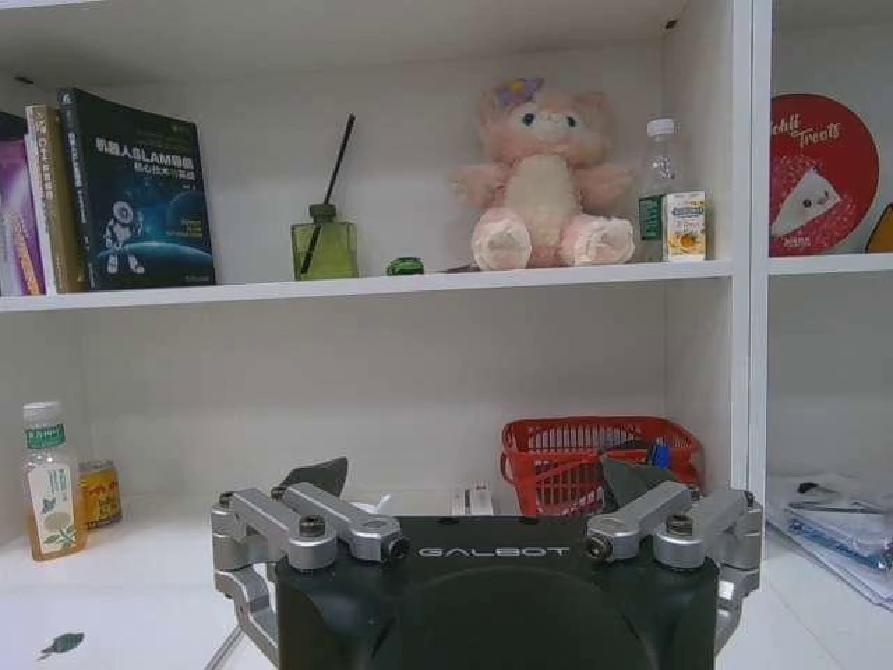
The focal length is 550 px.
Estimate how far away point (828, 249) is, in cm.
73.8
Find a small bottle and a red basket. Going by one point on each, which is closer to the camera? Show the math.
Small bottle: pixel (57, 524), depth: about 71.7 cm
Red basket: pixel (568, 438), depth: about 86.2 cm
Comparison: 71.7 < 86.2
Answer: small bottle
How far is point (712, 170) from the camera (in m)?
0.64
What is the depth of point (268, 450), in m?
0.92
